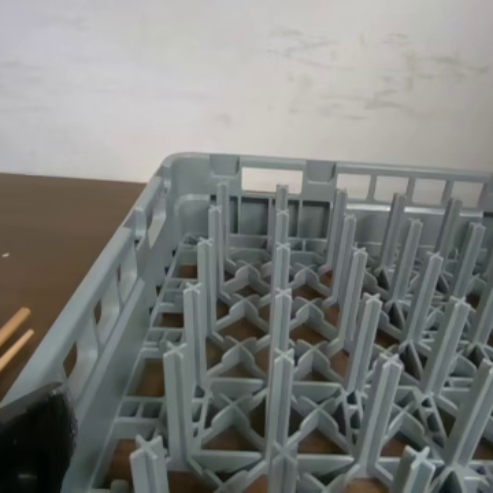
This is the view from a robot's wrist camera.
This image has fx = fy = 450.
**Question:** Which way is the grey plastic lattice rack at 303,329 from the fingertips, left or right, and how far?
**Answer:** right by 0.013 m

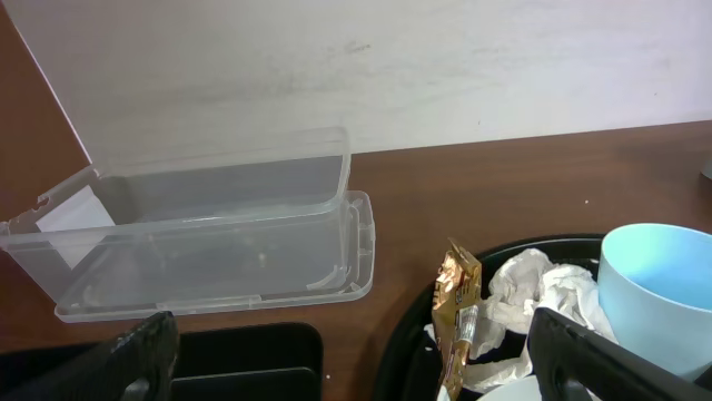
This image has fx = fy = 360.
**Question:** Which way is the gold-brown wrapper at 458,283 from the fingertips, left or right, and how far?
**Answer:** right by 0.078 m

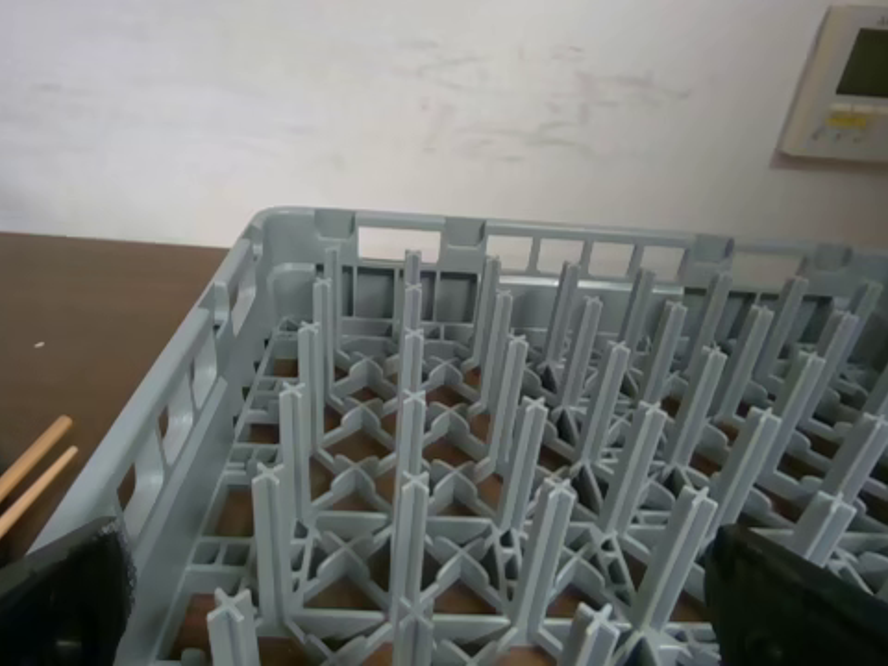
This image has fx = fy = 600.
**Question:** Which way is the grey plastic lattice rack at 441,444 from the fingertips, left or right, and how far?
**Answer:** right by 0.013 m

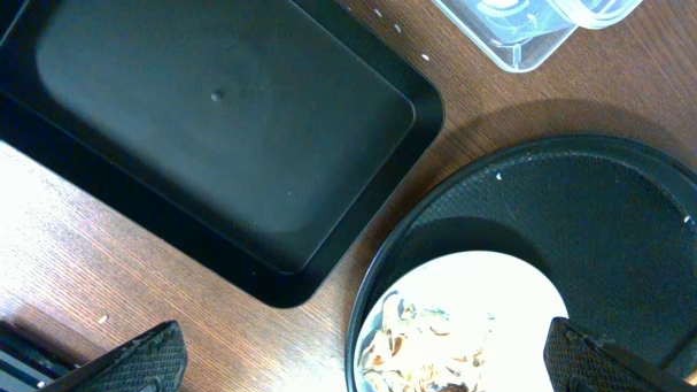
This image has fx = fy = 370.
**Question:** Which way is the plate at 473,283 from the fingertips, left or right, and how far?
**Answer:** right by 0.088 m

